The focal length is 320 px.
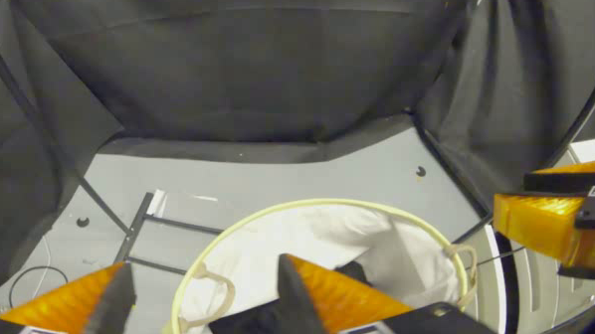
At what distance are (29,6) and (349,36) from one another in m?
0.908

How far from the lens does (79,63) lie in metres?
0.738

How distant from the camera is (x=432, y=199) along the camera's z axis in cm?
94.6

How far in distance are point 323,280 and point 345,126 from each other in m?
0.873

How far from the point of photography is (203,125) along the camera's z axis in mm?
971

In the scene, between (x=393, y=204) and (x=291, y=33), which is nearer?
(x=291, y=33)

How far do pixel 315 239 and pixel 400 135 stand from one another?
646 millimetres

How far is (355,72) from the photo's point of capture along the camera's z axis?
830 millimetres

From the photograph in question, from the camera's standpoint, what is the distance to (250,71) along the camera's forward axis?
819mm

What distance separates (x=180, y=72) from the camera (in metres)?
0.808

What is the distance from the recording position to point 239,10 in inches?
26.65

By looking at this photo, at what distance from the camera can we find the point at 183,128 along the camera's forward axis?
3.219 ft

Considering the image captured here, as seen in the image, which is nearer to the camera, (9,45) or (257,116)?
(9,45)

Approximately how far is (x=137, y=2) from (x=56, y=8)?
258 millimetres

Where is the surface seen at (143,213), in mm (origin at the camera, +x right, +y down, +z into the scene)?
(-422, 164, 821)

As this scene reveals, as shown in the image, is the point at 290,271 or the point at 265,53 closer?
the point at 290,271

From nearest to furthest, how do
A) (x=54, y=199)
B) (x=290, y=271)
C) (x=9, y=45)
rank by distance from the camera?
(x=290, y=271) < (x=9, y=45) < (x=54, y=199)

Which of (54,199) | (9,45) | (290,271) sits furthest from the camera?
(54,199)

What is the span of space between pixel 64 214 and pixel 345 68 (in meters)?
1.004

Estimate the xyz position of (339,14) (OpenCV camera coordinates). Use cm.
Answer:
(12.6, -40.9, 69.6)

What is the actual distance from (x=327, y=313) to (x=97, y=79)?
995mm

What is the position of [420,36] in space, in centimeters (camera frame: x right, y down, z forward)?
(35.6, -36.6, 75.1)

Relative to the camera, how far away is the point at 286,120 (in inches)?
37.86
